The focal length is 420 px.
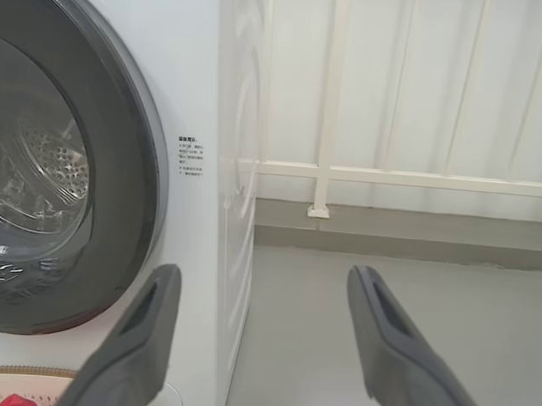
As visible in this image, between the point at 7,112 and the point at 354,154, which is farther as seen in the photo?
the point at 354,154

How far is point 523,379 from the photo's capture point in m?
0.871

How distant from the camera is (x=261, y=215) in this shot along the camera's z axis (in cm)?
145.1

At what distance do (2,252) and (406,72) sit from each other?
4.025 feet

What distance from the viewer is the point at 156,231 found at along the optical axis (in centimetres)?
51.4

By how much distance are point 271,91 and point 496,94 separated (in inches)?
27.98

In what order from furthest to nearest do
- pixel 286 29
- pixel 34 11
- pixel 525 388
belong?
1. pixel 286 29
2. pixel 525 388
3. pixel 34 11

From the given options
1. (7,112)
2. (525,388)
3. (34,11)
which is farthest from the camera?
(525,388)

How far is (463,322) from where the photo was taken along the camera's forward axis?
1.059 m

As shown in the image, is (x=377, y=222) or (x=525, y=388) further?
(x=377, y=222)

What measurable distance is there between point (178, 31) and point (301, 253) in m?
1.001

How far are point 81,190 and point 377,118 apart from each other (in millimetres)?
1122

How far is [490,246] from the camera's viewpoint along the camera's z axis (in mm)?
1342

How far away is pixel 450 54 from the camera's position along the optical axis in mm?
1375

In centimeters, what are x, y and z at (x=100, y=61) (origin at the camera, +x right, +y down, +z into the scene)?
(-17.0, -14.0, 42.5)

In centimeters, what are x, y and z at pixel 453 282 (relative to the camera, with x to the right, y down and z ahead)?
(53.0, 23.5, 124.6)

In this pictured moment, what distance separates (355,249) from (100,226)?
3.321ft

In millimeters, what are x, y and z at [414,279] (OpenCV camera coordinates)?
(420, 227, 1252)

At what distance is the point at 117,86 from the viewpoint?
432 millimetres

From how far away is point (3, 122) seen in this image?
54.7 centimetres

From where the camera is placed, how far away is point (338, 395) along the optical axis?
31.49 inches

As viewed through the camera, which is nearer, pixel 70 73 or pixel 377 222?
pixel 70 73

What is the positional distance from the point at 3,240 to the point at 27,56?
0.971 feet
